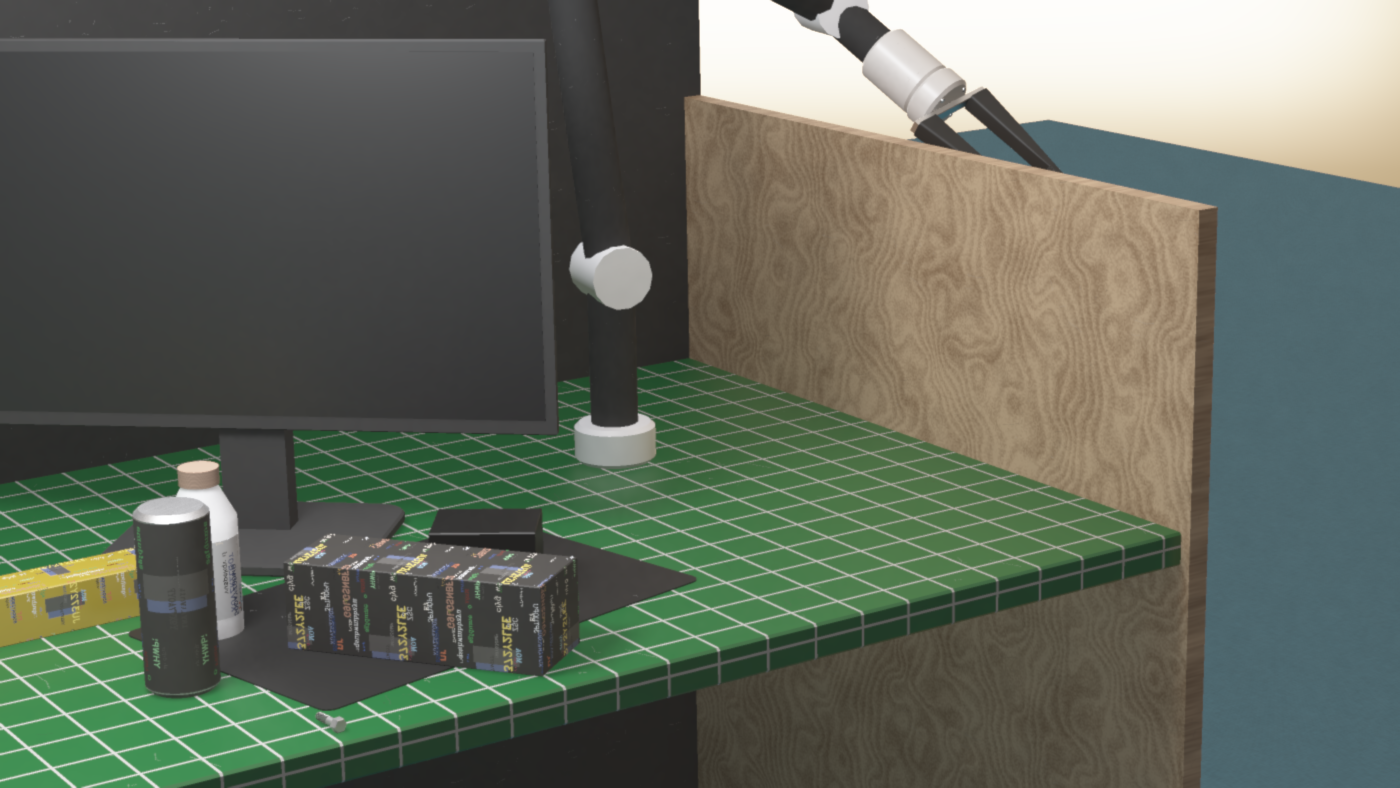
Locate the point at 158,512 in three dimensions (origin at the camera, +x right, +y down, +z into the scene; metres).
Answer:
(-0.375, 0.082, 1.940)

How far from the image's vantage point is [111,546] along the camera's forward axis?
7.434 feet

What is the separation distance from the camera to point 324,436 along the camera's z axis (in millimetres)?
2611

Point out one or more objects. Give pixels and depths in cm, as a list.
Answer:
- bolt [332,722]: 189.8 cm
- monitor [277,251]: 222.7 cm

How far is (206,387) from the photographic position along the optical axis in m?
2.266

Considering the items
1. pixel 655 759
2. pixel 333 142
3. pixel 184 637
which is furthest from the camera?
pixel 655 759

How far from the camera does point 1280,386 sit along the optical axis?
5346 mm

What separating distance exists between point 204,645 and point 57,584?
18.9cm

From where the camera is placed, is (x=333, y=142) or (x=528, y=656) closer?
(x=528, y=656)

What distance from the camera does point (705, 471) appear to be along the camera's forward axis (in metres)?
2.478

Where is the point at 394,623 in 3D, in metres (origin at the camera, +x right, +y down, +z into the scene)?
(-0.220, 0.165, 2.020)

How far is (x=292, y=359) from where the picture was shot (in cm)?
224.9

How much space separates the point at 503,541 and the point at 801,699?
745mm

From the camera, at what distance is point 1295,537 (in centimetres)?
445.7

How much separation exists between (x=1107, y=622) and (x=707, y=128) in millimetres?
691

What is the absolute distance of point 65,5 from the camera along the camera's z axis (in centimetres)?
242.2

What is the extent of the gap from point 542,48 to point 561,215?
0.599 m

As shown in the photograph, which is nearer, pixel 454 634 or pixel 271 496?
pixel 454 634
